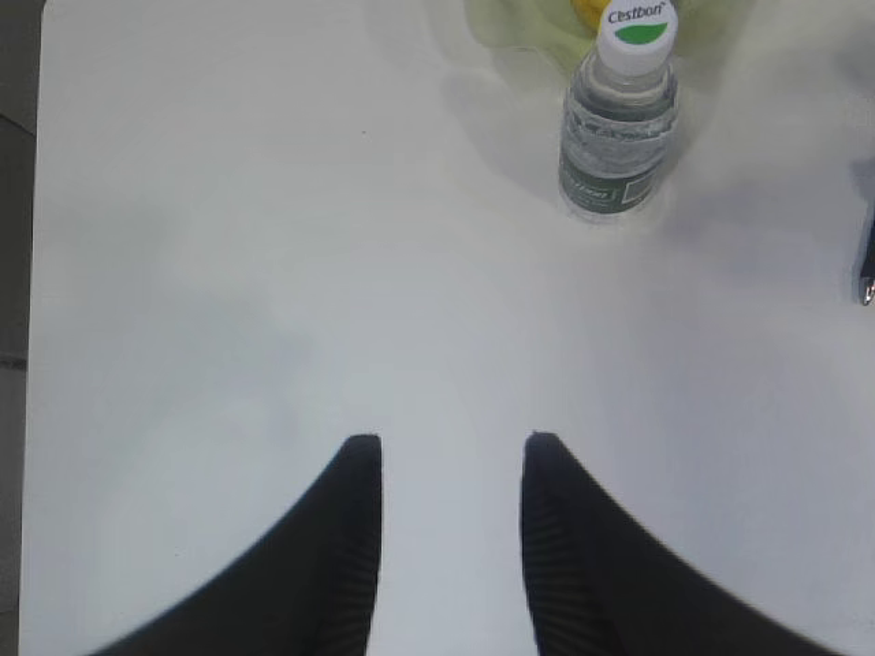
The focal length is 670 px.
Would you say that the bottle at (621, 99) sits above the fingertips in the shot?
yes

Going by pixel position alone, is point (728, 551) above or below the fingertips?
below

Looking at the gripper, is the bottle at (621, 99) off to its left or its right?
right

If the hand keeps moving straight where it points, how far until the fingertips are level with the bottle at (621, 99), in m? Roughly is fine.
about 0.23 m

